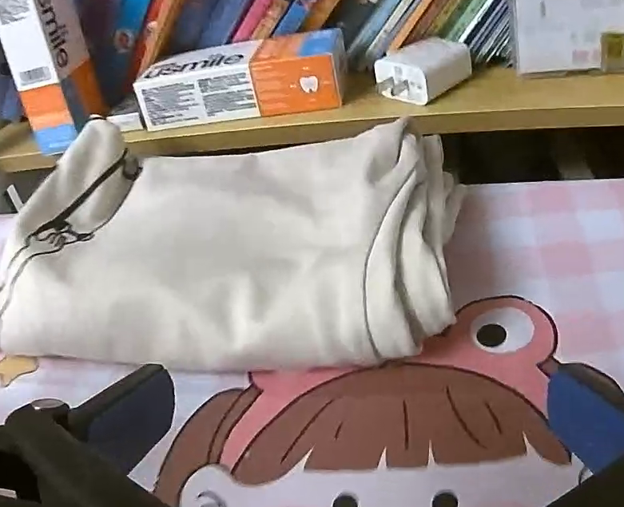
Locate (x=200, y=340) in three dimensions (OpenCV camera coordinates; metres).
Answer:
(-0.049, 0.039, 0.260)

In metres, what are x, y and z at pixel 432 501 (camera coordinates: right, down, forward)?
(0.043, 0.092, 0.203)

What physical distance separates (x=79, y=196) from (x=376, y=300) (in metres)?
0.20

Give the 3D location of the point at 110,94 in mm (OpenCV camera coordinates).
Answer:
(-167, -128, 459)

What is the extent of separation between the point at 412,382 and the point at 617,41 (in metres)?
0.27

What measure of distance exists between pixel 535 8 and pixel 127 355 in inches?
12.48

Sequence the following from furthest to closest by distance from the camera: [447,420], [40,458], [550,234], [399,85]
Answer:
[399,85] → [550,234] → [447,420] → [40,458]

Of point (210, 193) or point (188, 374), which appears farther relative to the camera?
point (210, 193)

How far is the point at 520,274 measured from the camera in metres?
0.29

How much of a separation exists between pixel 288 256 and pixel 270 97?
153 mm

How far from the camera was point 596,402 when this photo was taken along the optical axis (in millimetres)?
101

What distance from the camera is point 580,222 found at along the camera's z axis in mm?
307

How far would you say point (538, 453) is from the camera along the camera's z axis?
0.680 ft

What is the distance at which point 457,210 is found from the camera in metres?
0.33

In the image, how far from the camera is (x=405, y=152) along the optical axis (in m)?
0.29

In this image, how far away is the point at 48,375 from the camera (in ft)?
0.98

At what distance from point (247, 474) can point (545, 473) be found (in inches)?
4.60

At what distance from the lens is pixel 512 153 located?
1.226 ft

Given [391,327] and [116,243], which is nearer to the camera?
[391,327]

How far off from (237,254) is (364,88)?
17.5 centimetres

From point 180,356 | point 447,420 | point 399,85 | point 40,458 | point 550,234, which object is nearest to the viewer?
point 40,458

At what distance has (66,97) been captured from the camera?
40.2cm

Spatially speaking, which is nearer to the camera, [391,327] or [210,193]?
[391,327]
